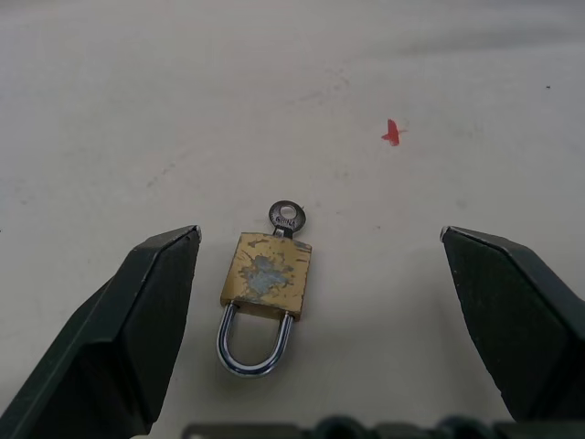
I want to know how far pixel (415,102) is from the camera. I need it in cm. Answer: 17.5
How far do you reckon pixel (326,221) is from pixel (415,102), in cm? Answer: 8.7
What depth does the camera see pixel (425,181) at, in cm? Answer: 14.7
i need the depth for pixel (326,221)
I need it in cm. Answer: 13.1
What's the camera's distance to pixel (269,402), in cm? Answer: 9.3
